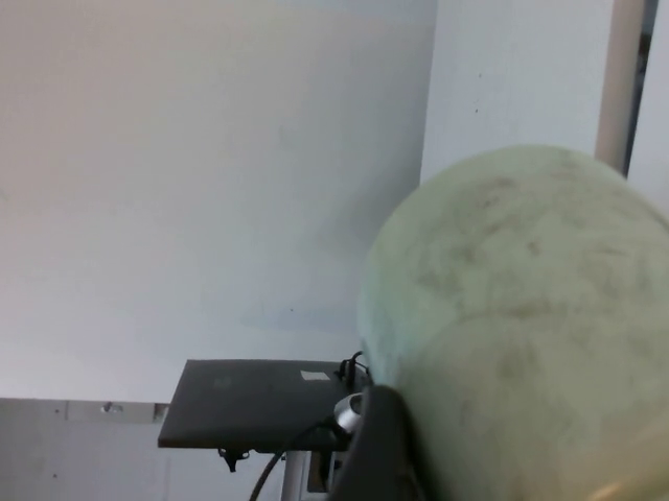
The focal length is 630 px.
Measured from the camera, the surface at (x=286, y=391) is 38.3 in away.
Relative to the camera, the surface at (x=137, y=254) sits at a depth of 59.9 in.
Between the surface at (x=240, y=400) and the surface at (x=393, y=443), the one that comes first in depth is the surface at (x=393, y=443).
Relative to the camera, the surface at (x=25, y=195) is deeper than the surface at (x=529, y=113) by 25.5 in.
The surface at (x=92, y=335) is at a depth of 60.2 in.
